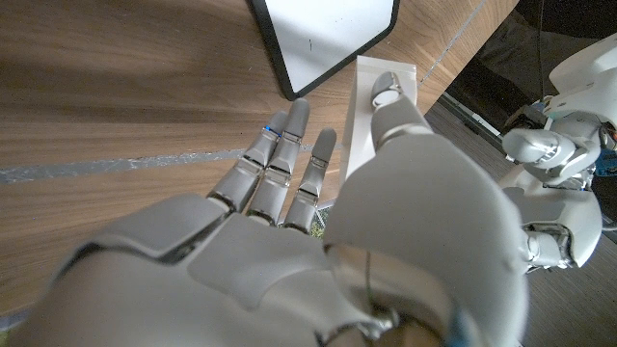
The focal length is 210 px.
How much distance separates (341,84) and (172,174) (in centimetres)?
30.7

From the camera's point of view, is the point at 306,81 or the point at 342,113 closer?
the point at 306,81

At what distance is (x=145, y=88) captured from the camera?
21.3 centimetres

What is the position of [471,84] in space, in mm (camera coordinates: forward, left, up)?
(1354, -1008, 566)

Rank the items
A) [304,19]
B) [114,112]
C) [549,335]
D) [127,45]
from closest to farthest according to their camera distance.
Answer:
[127,45]
[114,112]
[304,19]
[549,335]

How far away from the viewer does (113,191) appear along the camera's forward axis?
268 mm

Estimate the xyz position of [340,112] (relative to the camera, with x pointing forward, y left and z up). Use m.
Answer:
(0.449, -0.059, 0.133)

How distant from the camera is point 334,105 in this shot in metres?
0.417

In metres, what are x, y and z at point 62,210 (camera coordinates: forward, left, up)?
(0.247, 0.288, -0.031)

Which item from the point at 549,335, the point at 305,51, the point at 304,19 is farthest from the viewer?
the point at 549,335

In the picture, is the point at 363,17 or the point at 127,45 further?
the point at 363,17

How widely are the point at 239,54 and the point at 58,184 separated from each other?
0.758ft

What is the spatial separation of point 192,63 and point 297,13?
127 mm

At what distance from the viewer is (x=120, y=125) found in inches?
8.76

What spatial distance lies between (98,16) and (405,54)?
46.8cm

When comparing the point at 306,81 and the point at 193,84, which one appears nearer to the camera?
the point at 193,84

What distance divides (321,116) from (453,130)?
188.1 centimetres

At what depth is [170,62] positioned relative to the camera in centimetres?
21.0

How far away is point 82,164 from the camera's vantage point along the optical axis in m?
0.226

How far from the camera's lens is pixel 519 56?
1083 mm

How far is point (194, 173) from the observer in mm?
327

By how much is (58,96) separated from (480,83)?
5.704 ft

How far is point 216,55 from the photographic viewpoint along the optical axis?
0.758ft
